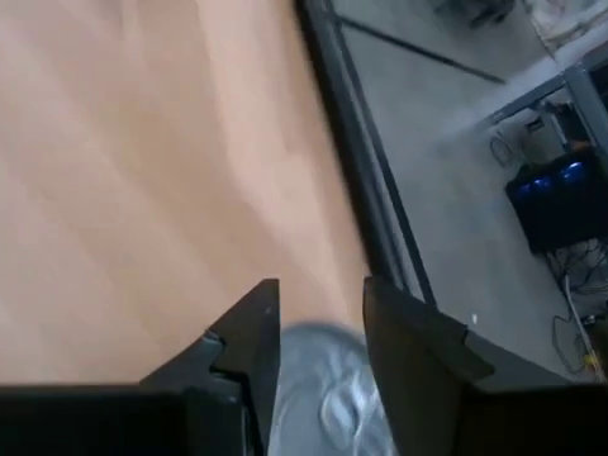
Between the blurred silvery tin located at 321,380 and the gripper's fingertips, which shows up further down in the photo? the blurred silvery tin located at 321,380
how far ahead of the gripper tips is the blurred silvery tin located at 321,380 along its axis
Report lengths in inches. 2.8
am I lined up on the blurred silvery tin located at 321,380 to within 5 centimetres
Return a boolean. false
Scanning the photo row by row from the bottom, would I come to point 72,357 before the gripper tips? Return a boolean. true
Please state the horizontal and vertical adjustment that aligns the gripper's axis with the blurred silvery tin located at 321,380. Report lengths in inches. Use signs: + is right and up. (0.4, -3.5)
